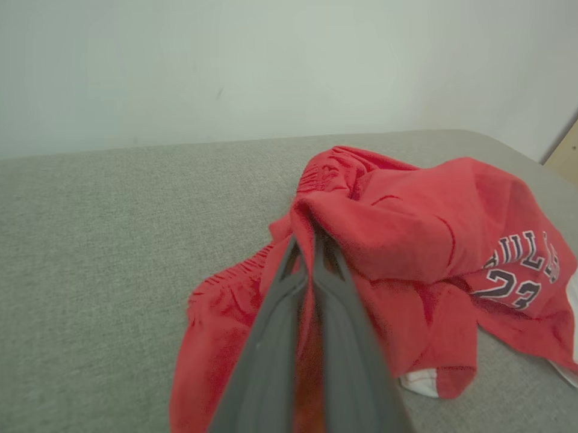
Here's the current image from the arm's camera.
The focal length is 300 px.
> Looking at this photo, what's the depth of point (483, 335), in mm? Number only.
175
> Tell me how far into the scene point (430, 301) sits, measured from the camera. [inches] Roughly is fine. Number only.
6
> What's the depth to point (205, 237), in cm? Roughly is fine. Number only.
20
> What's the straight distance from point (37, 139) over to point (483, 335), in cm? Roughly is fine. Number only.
50
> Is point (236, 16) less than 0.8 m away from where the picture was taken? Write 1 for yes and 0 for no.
1
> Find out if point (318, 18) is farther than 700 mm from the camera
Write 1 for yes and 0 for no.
0
